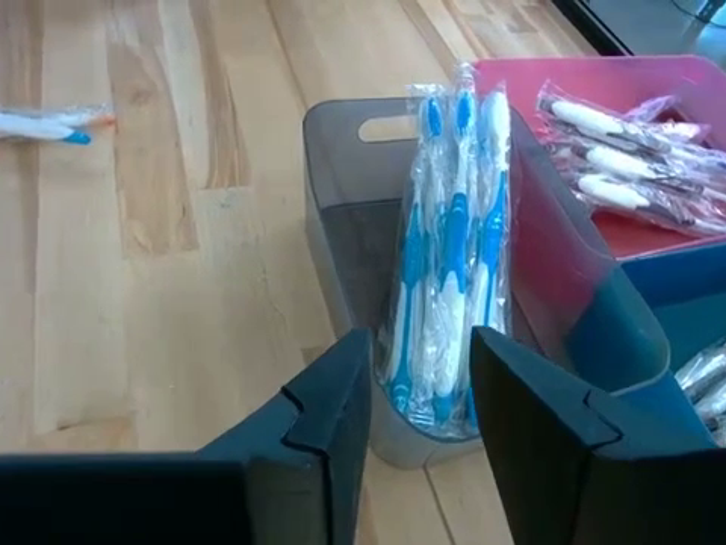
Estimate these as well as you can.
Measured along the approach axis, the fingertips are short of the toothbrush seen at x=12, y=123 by 0.233 metres.
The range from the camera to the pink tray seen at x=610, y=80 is 0.418 metres.
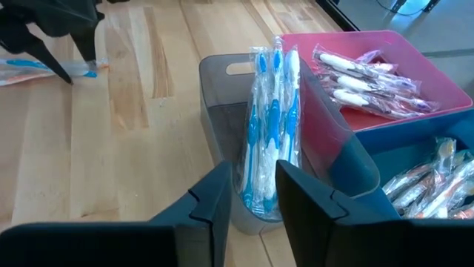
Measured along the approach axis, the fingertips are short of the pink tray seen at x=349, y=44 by 0.353 metres.
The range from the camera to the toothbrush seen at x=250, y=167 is 0.251 metres.
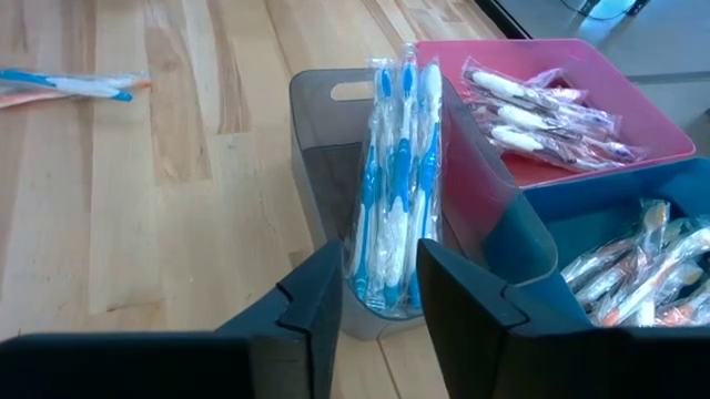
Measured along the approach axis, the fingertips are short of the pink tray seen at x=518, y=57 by 0.354 metres.
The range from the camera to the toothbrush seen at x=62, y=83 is 0.312 metres.
